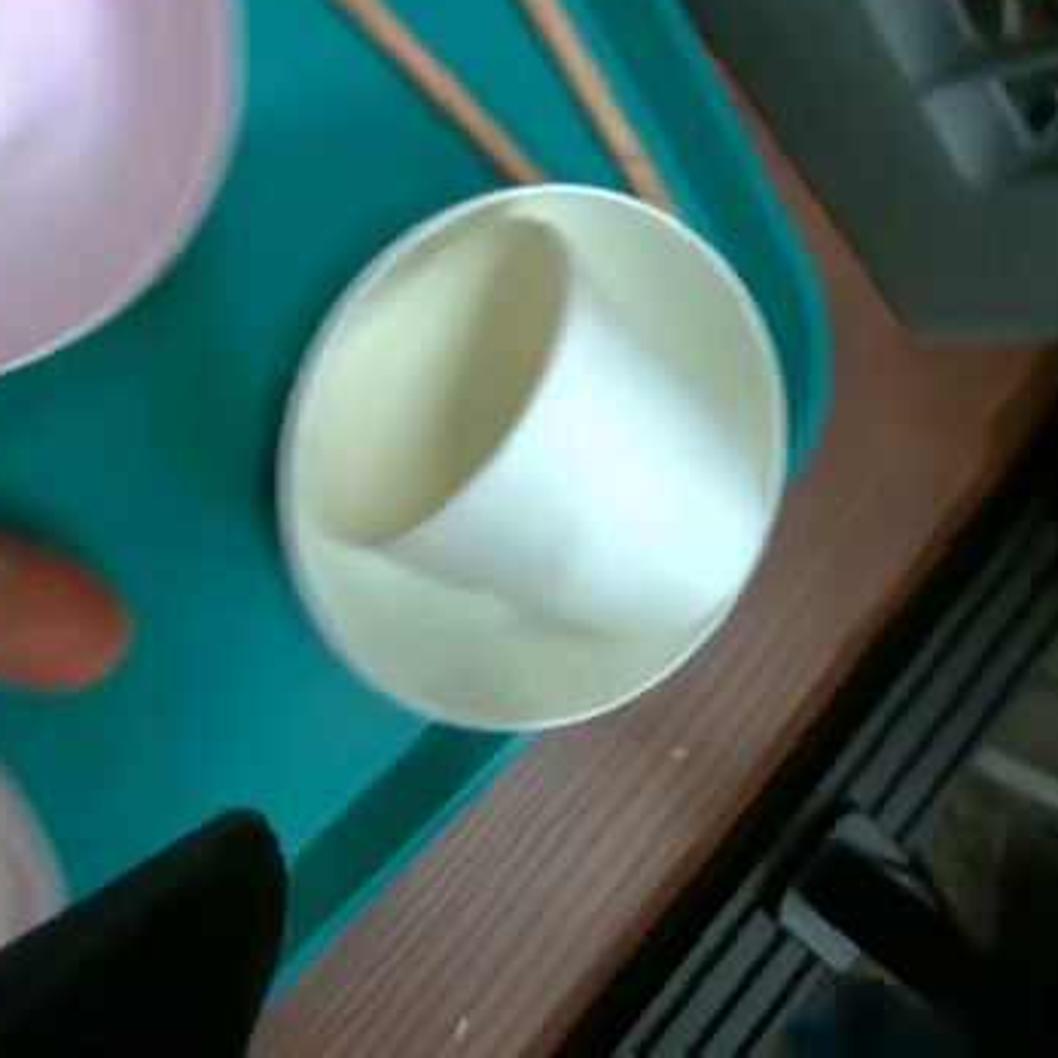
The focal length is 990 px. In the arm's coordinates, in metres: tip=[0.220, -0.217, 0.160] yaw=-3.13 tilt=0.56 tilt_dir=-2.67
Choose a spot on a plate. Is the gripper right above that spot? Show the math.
Plate: pixel (468, 660)
Spot straight below the gripper: (336, 555)
Error right in the image ≈ 0.030 m
Error up in the image ≈ -0.029 m
Image right, in the arm's axes = (cos(yaw), sin(yaw)) = (cos(-3.13), sin(-3.13)) = (-1.000, -0.012)
Image up, in the arm's axes = (-sin(yaw), cos(yaw)) = (0.012, -1.000)
Move = error right · image right + error up · image up = 0.030 · (-1.000, -0.012) + (-0.029) · (0.012, -1.000) = (-0.030, 0.029) m
Target = tip + move = (0.220, -0.217) + (-0.030, 0.029) = (0.190, -0.188) m
Length of the move = √((-0.030)² + 0.029²) = 0.042 m
Lined up (within 0.02 m)? 0.042 ≥ 0.02, so no
